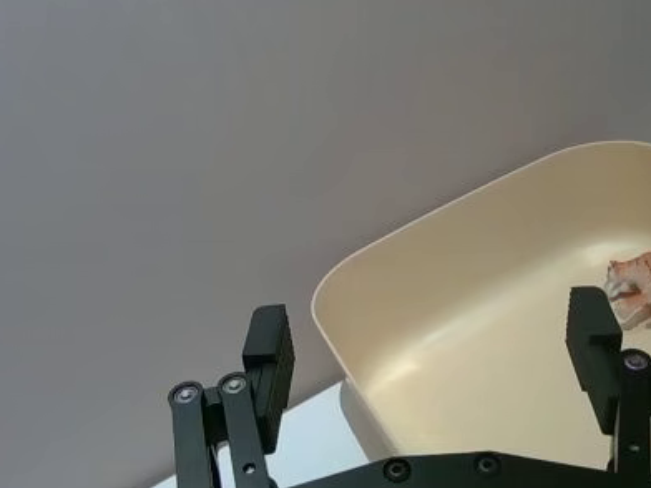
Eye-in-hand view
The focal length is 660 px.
real distance the surface at 39,20 to the surface at 316,161	15.5 cm
real distance the surface at 429,332 to the surface at 201,424	27.8 cm
real distance the surface at 226,62 to the surface at 201,321	14.5 cm
depth to the surface at 112,43	31.8 cm
the surface at 226,62 range from camera	34.0 cm
the surface at 201,321 range from camera	38.3 cm
nearest pick (the surface at 429,332, the surface at 201,424)	The surface at 201,424
depth of the surface at 316,161	37.7 cm
